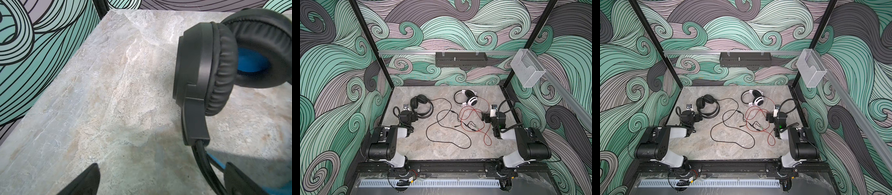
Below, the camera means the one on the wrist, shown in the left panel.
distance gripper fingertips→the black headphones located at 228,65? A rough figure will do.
Looks like 10 centimeters.
